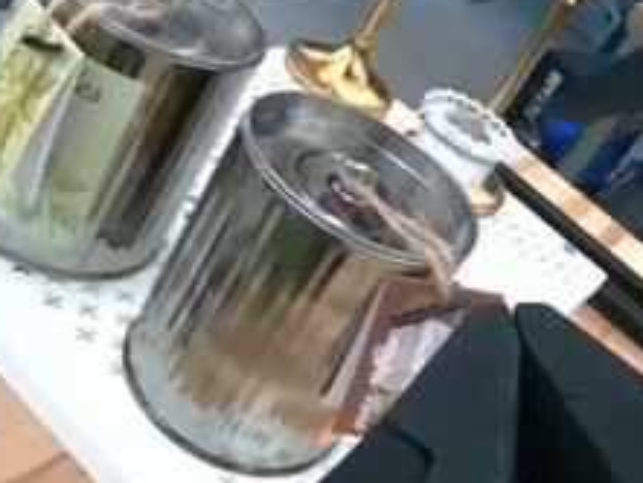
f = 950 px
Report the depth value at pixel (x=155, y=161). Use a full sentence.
From the lens, pixel (x=155, y=161) is about 310 millimeters away.
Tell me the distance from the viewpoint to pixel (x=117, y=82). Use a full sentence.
The distance from the camera to pixel (x=117, y=82) comes out to 287 millimeters.
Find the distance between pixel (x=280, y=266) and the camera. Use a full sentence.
Along the camera's viewing axis, pixel (x=280, y=266) is 261 millimeters out.
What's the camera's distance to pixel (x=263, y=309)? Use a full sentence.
The estimated depth of pixel (x=263, y=309) from the camera is 269 millimeters.
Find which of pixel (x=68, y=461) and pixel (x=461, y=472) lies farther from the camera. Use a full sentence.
Looking at pixel (x=68, y=461) and pixel (x=461, y=472), the one further back is pixel (x=68, y=461).
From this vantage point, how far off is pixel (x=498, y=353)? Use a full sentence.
The camera is separated from pixel (x=498, y=353) by 89 millimeters.
